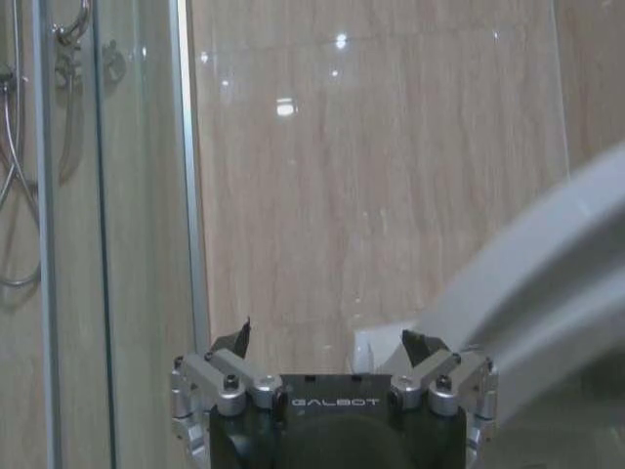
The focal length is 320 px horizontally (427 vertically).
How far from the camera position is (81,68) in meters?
0.47

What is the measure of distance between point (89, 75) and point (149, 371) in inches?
15.92

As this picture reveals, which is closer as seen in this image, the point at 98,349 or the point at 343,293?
the point at 98,349

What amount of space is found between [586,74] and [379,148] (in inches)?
23.01

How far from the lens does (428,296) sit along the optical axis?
858 millimetres

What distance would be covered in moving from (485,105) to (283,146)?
595mm

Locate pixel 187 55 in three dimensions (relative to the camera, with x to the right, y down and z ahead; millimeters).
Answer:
(-334, -363, 823)

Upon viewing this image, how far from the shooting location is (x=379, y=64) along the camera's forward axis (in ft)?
3.00

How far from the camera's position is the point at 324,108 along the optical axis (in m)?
0.89

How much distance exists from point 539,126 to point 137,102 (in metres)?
1.04

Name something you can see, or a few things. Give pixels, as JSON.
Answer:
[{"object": "tilted white lid", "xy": [547, 264]}]

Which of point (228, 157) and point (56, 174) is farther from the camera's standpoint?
point (228, 157)

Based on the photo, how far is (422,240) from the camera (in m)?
0.87

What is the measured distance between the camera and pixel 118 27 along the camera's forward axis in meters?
0.55

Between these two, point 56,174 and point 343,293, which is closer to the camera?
point 56,174

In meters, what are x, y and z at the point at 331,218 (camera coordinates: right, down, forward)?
(0.043, -0.046, 0.858)

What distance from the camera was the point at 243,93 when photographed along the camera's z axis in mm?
878

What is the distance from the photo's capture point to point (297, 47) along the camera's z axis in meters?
0.90
